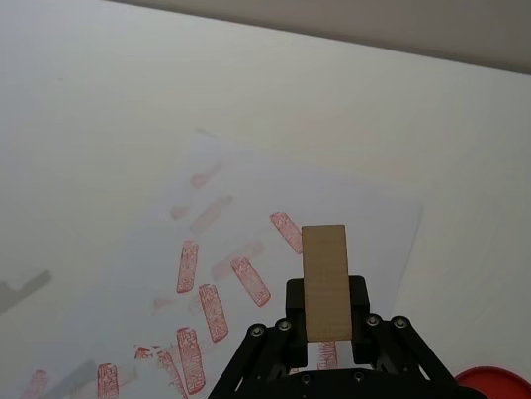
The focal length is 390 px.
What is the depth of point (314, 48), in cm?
40.7
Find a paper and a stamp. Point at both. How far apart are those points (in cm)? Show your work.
Paper: pixel (205, 263), depth ≈ 28.4 cm
Stamp: pixel (247, 273), depth ≈ 27.8 cm
Difference across the image ≈ 3.3 cm
Depth difference = 28.4 − 27.8 = 0.6 cm
Straight-line distance = √(difference across the image² + depth difference²) = √(3.3² + 0.6²) = 3.4 cm
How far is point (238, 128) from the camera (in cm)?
35.6
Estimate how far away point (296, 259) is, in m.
0.282
